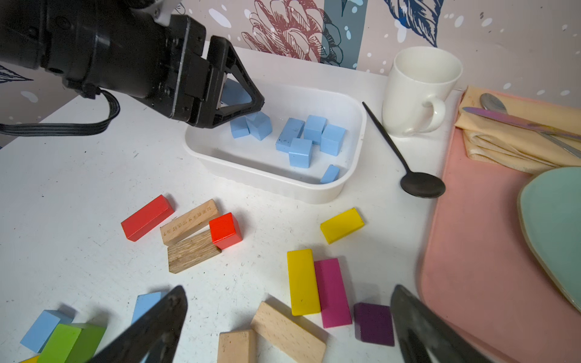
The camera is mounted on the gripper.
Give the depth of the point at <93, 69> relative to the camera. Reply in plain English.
From the lens, the point at <93, 69> is about 12.4 cm away.
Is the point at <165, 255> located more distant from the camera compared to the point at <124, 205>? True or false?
false
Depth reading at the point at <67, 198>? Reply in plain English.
Relative to the camera, the point at <67, 198> sits at a depth of 32.6 cm.
